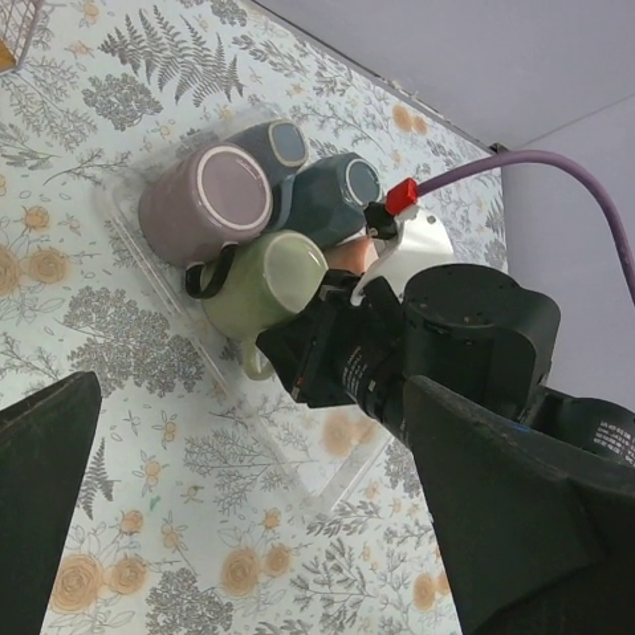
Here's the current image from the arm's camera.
Q: Pushed sideways the short way to the frame's border, which border does the mauve mug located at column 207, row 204 hit, right or left?
A: Left.
Q: Suppose two grippers wait at opposite side edges of the image. Which one, right or left, has the shorter reach to the mauve mug?
A: Left.
